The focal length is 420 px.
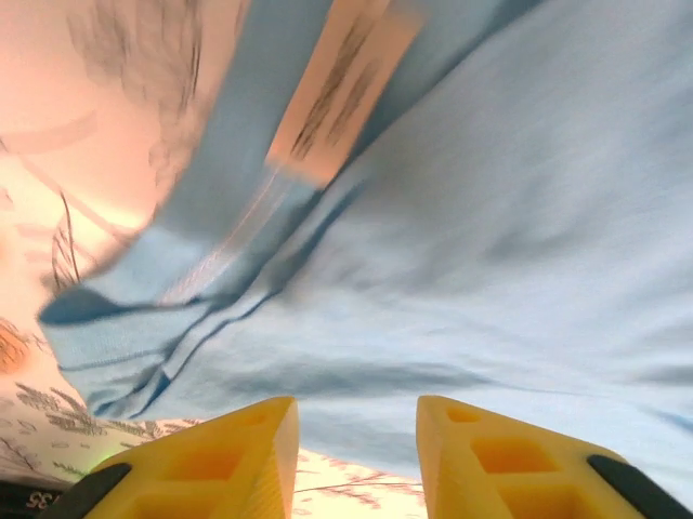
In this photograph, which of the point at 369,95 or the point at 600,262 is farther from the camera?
the point at 600,262

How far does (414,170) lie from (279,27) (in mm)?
44

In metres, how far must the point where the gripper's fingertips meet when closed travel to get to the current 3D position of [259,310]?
0.049

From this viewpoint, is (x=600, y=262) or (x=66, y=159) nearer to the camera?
(x=66, y=159)

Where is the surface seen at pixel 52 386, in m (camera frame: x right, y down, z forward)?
(-0.102, 0.043, 0.143)

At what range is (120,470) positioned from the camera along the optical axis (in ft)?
0.203

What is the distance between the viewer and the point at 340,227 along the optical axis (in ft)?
0.374

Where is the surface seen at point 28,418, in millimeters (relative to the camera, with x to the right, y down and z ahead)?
(-117, 58, 152)

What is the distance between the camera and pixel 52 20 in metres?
0.084

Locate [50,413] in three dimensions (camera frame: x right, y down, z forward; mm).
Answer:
(-108, 55, 150)

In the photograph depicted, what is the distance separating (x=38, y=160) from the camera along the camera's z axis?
10.0 cm

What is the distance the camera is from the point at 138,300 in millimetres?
124

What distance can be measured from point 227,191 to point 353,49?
4.5cm

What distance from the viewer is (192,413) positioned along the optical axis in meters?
0.152

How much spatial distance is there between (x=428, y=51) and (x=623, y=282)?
9.4 cm

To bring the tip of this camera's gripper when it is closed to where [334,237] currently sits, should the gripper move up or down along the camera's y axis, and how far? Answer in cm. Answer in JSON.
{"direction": "up", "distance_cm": 4.1}

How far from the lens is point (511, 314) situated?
0.440ft

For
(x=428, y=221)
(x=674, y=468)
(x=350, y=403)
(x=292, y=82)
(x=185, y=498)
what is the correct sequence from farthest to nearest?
(x=674, y=468), (x=350, y=403), (x=428, y=221), (x=292, y=82), (x=185, y=498)

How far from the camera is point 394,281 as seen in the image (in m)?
0.125

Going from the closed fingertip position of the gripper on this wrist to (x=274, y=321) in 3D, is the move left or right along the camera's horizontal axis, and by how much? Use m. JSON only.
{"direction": "left", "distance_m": 0.025}

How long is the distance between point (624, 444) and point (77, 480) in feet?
0.760

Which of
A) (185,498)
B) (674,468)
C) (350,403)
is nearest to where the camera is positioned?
(185,498)

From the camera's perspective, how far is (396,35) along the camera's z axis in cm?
8.9

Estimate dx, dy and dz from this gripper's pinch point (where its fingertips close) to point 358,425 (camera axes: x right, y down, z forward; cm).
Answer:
(0.2, 2.9, 6.8)

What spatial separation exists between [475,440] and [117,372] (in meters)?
0.116

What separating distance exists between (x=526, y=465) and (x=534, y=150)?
0.072 meters

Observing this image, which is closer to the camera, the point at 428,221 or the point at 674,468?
the point at 428,221
